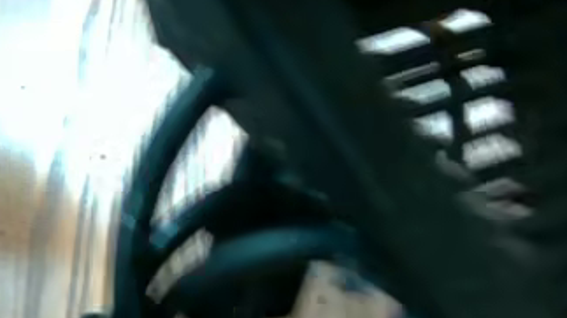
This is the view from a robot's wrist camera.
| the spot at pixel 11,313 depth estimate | 0.33 m. |
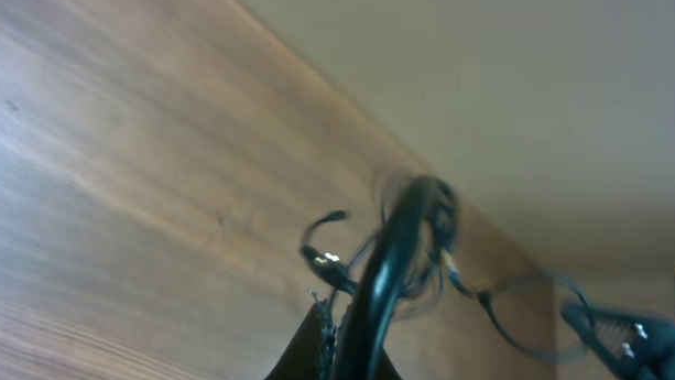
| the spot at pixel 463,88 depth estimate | 0.59 m. |
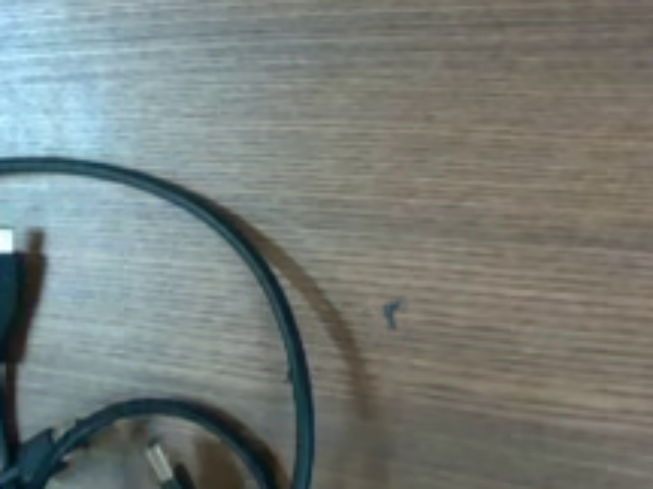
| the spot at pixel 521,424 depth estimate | 0.30 m. |
